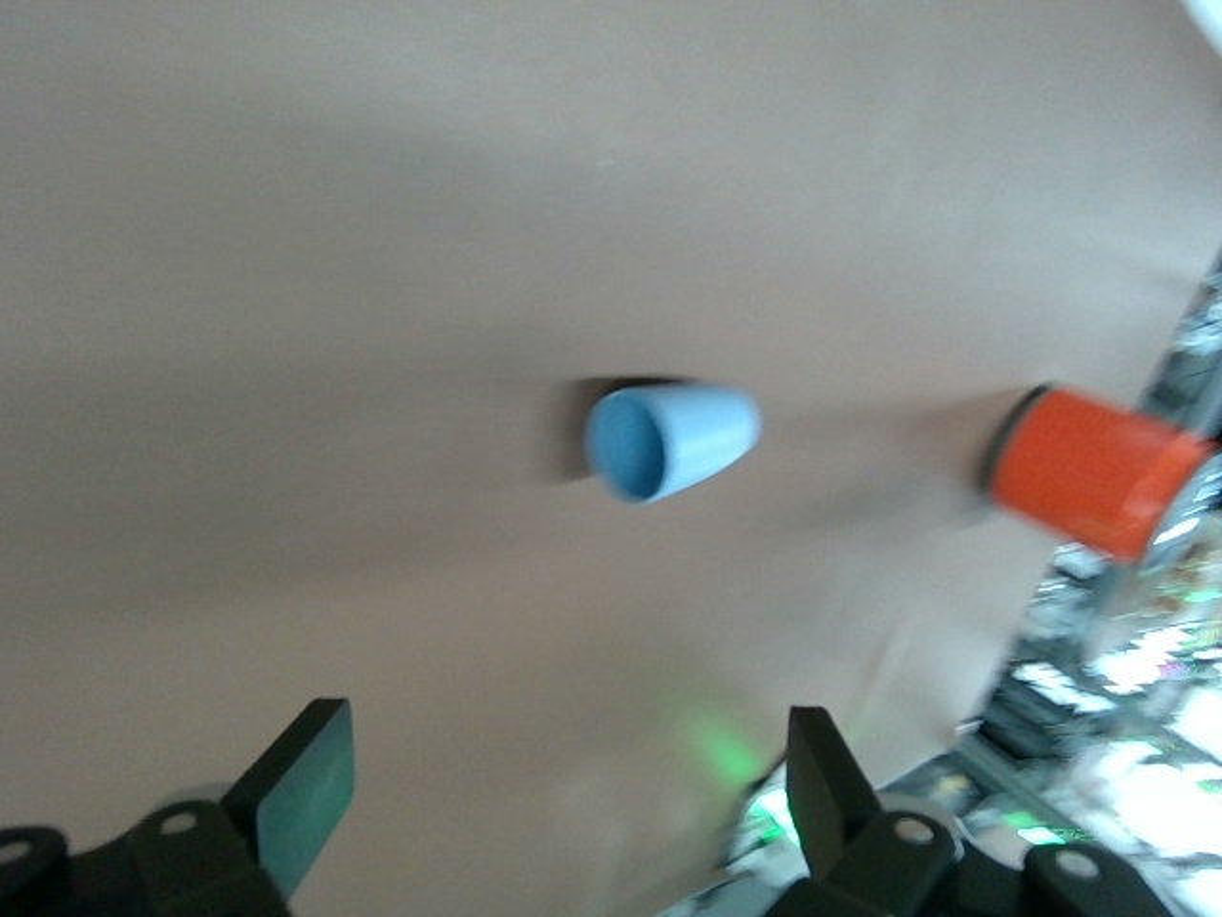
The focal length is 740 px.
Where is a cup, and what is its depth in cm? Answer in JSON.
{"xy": [690, 425], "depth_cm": 48.5}
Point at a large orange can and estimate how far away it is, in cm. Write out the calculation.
Position in the image: (1093, 469)
Endpoints: (1065, 533), (1122, 410)
Apparent span = √((1122 − 1065)² + (533 − 410)²) = 136 px
Actual span ≈ 16.5 cm
Distance = focal length × actual span ÷ apparent span = 740 × 16.5 ÷ 136 = 89.8 cm
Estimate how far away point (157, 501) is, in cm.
36.7
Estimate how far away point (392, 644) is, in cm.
49.8
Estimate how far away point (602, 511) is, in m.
0.566
